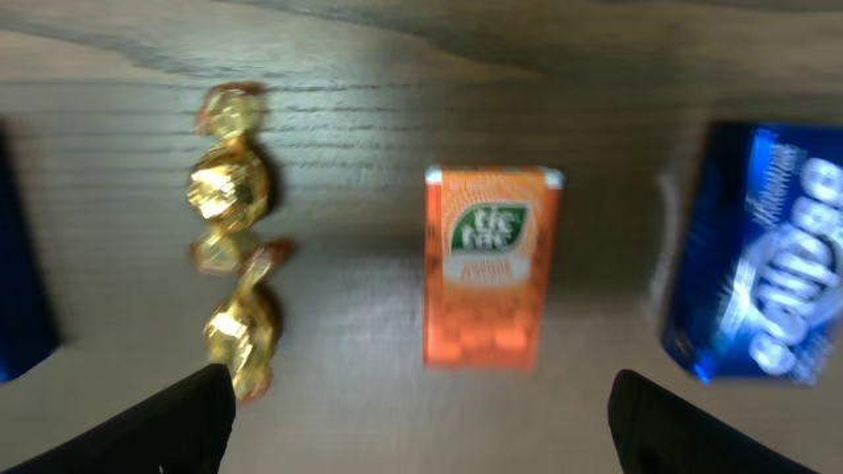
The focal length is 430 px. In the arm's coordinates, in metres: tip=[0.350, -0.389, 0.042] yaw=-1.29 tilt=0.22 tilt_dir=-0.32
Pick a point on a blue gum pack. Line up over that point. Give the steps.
Blue gum pack: at (763, 257)
Going straight down, the gripper lands at: (403, 301)
Gap right in the image ≈ 0.095 m
Gap up in the image ≈ 0.024 m
Image right, in the arm's axes = (cos(yaw), sin(yaw)) = (cos(-1.29), sin(-1.29)) = (0.277, -0.961)
Image up, in the arm's axes = (-sin(yaw), cos(yaw)) = (0.961, 0.277)
Move = gap right * image right + gap up * image up = 0.095 * (0.277, -0.961) + 0.024 * (0.961, 0.277) = (0.049, -0.085) m
Goal = tip + move = (0.350, -0.389) + (0.049, -0.085) = (0.399, -0.474) m
Distance to move = sqrt(0.049^2 + (-0.085)^2) = 0.098 m
Lined up to begin with (within 0.02 m)? 0.098 >= 0.02, so no
